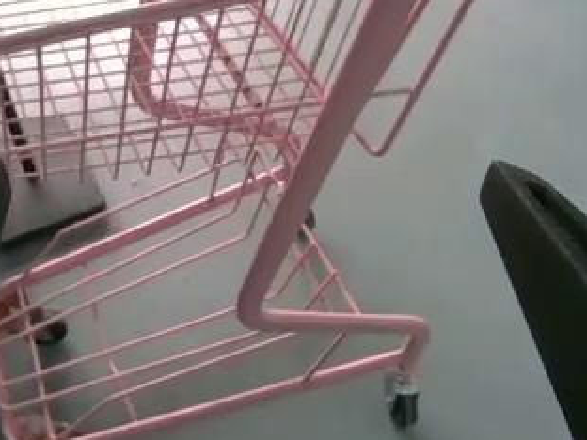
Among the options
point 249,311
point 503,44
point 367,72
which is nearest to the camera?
point 367,72

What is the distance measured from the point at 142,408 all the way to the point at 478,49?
1.21 m

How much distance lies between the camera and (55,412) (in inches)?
35.36

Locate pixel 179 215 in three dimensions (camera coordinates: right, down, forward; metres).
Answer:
(-0.195, -0.008, 1.040)

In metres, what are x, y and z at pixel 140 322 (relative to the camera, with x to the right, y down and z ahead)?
(-0.264, 0.176, 1.040)

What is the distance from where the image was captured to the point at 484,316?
45.13 inches

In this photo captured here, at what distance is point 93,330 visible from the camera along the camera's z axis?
1.01 meters

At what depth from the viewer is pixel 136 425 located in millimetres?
796

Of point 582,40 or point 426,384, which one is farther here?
point 582,40

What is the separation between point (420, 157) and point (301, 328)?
768 millimetres

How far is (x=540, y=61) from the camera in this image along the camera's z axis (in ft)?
5.32

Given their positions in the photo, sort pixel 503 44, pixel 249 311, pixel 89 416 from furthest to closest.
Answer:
pixel 503 44, pixel 89 416, pixel 249 311

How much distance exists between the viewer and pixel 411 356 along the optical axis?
931 millimetres

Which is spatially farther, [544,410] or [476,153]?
[476,153]

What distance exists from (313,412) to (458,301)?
34.2cm

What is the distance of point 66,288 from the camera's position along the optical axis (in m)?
1.03

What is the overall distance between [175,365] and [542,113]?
1.02m

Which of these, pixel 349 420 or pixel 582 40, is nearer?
pixel 349 420

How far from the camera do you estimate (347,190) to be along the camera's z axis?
128.7 centimetres

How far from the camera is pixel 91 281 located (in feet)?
3.49

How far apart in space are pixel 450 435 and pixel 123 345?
529 millimetres

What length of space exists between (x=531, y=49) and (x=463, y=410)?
3.289 ft

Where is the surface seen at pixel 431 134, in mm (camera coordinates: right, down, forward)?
(295, -189, 1415)
